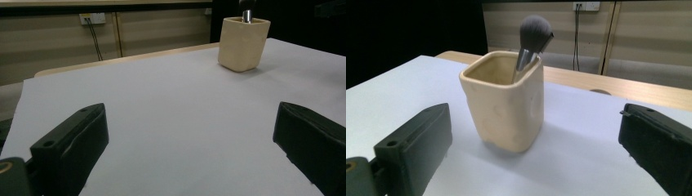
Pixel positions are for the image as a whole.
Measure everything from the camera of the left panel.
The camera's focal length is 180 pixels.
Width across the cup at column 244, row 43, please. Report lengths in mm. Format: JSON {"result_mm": 96}
